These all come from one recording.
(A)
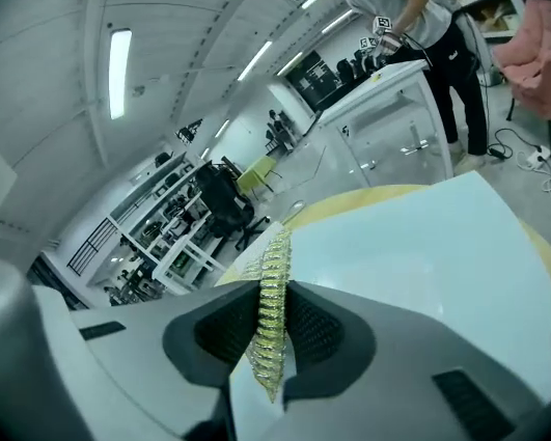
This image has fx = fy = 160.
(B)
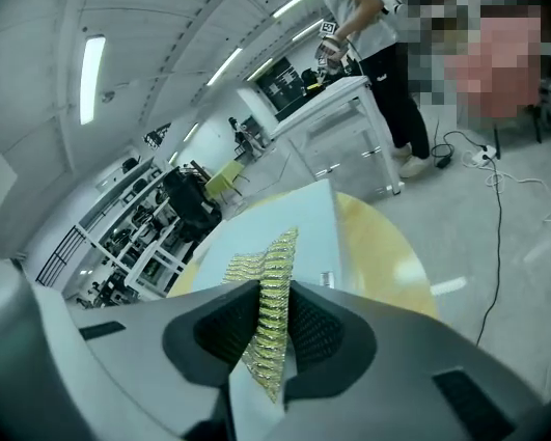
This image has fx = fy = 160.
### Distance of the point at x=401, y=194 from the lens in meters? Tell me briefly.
About 1.02 m from the camera.

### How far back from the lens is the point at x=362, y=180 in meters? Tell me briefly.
Looks like 1.39 m.

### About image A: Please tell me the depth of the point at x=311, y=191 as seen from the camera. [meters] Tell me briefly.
Somewhere near 2.30 m.

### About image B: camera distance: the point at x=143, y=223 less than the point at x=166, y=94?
yes

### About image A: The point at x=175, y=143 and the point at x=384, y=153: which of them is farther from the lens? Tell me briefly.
The farther one is the point at x=175, y=143.

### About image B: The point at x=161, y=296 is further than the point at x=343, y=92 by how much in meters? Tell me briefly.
Looks like 1.73 m.

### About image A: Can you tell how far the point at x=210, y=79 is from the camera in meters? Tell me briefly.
Maybe 2.99 m.

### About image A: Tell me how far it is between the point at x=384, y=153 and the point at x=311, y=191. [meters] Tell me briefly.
About 1.11 m.

